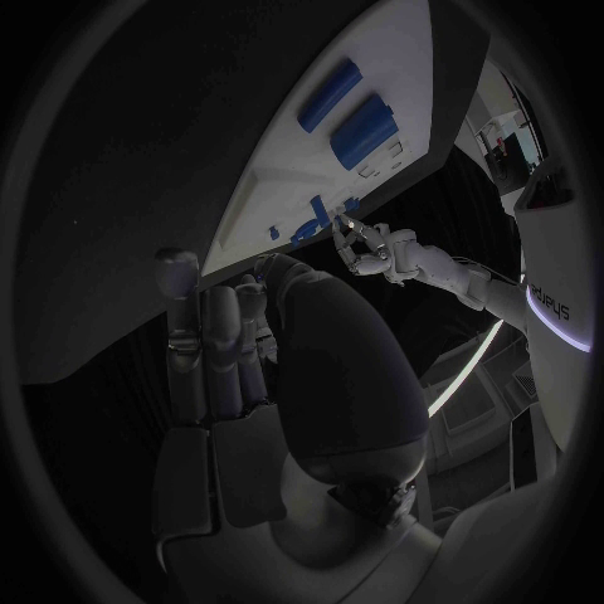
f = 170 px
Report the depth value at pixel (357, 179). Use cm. ~25.2 centimeters
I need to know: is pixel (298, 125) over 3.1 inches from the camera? yes
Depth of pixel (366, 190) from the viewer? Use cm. ~34.2 centimeters
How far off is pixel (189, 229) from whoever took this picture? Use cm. ~14.9 centimeters
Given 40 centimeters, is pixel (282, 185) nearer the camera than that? yes
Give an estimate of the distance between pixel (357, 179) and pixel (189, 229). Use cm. ~26.3 centimeters
